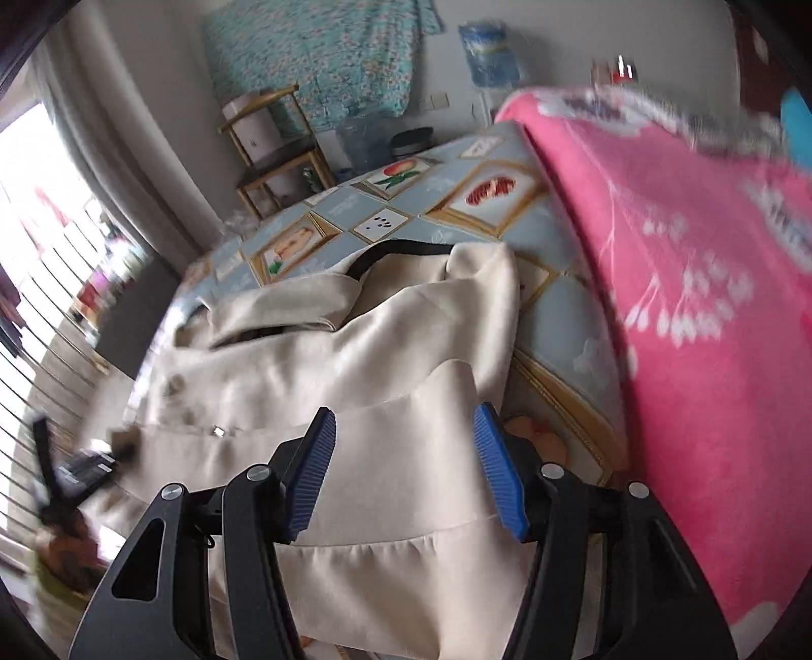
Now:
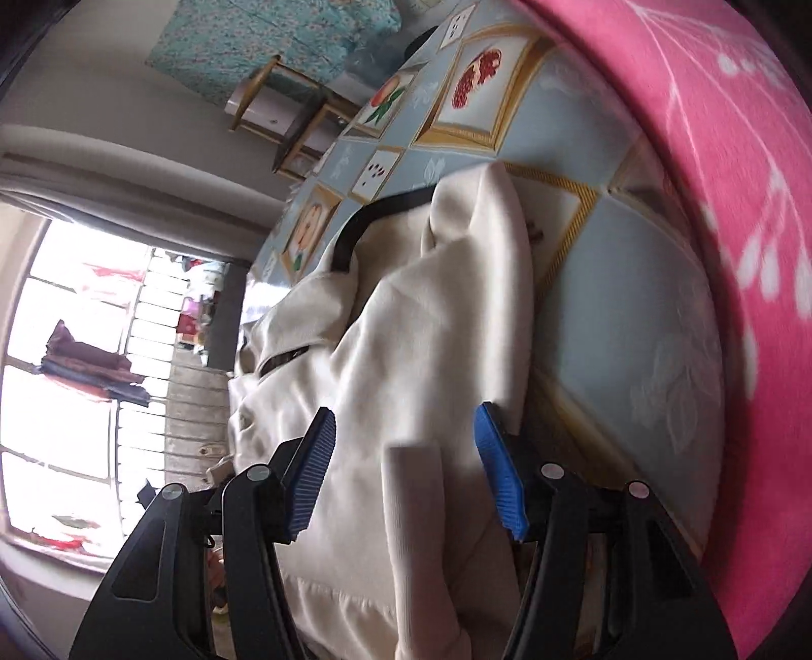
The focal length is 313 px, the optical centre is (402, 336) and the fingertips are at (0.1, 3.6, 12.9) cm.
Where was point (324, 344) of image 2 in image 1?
[321, 327]
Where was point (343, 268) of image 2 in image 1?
[355, 276]
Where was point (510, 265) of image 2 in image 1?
[508, 300]
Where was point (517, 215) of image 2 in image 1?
[516, 275]
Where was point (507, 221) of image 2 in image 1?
[511, 276]
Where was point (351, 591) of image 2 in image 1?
[332, 542]
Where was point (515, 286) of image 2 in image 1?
[511, 311]
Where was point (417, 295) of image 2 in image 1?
[438, 300]
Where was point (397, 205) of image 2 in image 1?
[414, 249]
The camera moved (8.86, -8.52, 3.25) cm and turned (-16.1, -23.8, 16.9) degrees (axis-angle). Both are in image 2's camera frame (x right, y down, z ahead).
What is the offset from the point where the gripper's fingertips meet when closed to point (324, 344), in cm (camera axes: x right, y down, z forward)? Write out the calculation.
Same point in image 1: (321, 327)
Lens distortion: small
Corrected for the turn = (321, 327) rotated by (16.1, 23.8, -16.9) degrees = (439, 242)
Parallax in x = 439 - 324 = 115 px
Pixels from centre = 439 - 402 = 37 px
Depth = (focal length * move right - pixels from centre * move ahead) / parallax = (313 * 8.86 - 37 * 3.25) / 115 = (2773.18 - 120.25) / 115 = 2652.93 / 115 = 23.1 cm
Right of the camera = (x - centre x) * depth / focal length = (324 - 402) * 23.1 / 313 = -5.8 cm
Down from the camera = (y - centre y) * depth / focal length = (344 - 336) * 23.1 / 313 = 0.6 cm
Offset = (right, down, depth) - fingertips = (-5.8, 0.6, 23.1) - (0.1, 3.6, 12.9) = (-5.9, -3.0, 10.2) cm
Is that point where the fingertips would close? no
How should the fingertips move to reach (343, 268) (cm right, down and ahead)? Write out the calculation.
Same point in image 1: (355, 276)
Lens distortion: small
Corrected for the turn = (355, 276) rotated by (16.1, 23.8, -16.9) degrees = (456, 174)
Parallax in x = 456 - 343 = 113 px
Pixels from centre = 456 - 402 = 54 px
Depth = (focal length * move right - pixels from centre * move ahead) / parallax = (313 * 8.86 - 54 * 3.25) / 113 = (2773.18 - 175.5) / 113 = 2597.68 / 113 = 23.0 cm
Right of the camera ~ -4.4 cm
Down from the camera ~ -5.1 cm
Offset = (right, down, depth) - fingertips = (-4.4, -5.1, 23.0) - (0.1, 3.6, 12.9) = (-4.5, -8.7, 10.1) cm
Is that point where the fingertips would close? no
